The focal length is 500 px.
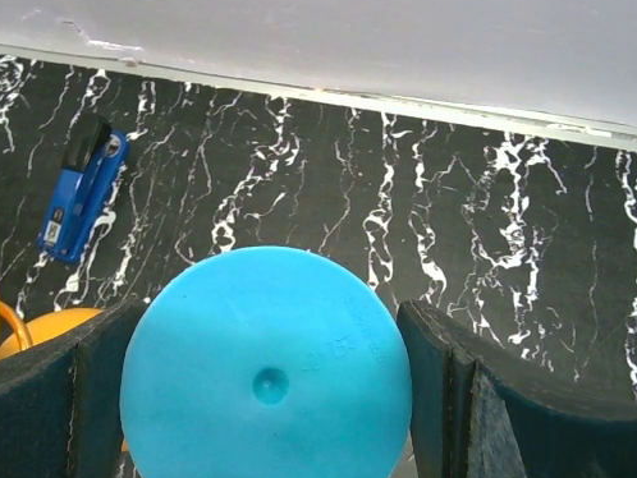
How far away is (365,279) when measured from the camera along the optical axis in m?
0.509

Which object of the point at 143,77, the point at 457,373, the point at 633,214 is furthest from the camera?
the point at 143,77

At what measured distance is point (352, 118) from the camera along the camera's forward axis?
566mm

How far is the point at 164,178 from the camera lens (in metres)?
0.538

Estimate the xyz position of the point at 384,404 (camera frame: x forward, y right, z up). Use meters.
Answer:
(0.129, 0.017, -0.043)

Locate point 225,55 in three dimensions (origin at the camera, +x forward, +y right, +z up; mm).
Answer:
(568, -105, 207)

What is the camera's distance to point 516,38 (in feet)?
1.608

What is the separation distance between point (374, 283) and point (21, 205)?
1.254ft

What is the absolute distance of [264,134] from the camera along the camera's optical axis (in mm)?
557

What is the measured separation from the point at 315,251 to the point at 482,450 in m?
0.433

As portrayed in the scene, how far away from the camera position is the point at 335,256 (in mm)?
515

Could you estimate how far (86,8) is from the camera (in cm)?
53.7

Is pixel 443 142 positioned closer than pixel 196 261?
No

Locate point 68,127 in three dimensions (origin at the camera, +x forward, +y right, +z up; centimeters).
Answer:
(55.4, -28.1, 12.6)

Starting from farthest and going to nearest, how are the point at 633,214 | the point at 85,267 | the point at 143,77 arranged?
1. the point at 143,77
2. the point at 633,214
3. the point at 85,267

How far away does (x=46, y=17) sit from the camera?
1.825ft

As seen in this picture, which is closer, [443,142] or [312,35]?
[312,35]

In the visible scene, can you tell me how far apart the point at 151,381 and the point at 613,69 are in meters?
0.547

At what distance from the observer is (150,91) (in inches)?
22.47

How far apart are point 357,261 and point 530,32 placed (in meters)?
0.271

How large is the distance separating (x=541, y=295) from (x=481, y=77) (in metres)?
0.237

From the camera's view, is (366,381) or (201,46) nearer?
(366,381)

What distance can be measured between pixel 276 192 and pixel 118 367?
425 mm
